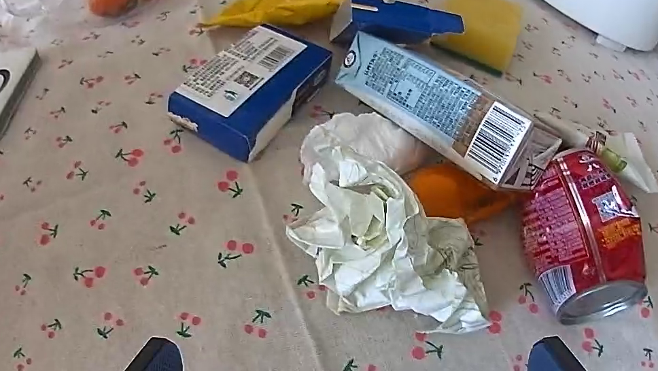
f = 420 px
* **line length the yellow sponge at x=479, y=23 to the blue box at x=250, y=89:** 17.8cm
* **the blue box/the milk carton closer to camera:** The milk carton
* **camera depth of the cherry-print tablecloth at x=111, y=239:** 18.8cm
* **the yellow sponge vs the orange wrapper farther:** The yellow sponge
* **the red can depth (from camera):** 18.4cm
